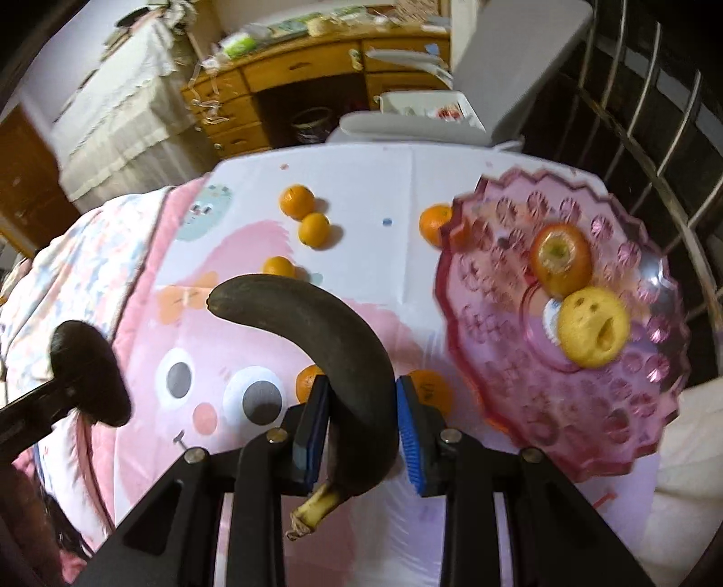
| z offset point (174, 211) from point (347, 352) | 43.9 centimetres |
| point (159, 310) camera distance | 29.3 centimetres |
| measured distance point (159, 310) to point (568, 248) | 45.6 centimetres |
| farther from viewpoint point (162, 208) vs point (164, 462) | Point (162, 208) |
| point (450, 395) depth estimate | 18.4 centimetres |
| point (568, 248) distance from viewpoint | 17.9 centimetres |
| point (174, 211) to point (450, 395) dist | 73.4 centimetres |
